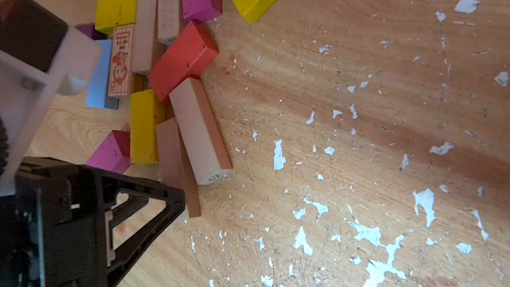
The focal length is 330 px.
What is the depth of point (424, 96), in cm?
18.9
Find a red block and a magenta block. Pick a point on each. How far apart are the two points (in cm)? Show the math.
Red block: at (188, 56), depth ~ 26.0 cm
Magenta block: at (201, 1), depth ~ 25.9 cm
Difference in the image plane ~ 4.2 cm
Depth difference = 26.0 - 25.9 = 0.1 cm
Distance = sqrt(difference in the image plane**2 + depth difference**2) = sqrt(4.2**2 + 0.1**2) = 4.2 cm
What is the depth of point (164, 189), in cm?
21.1
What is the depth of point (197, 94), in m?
0.26
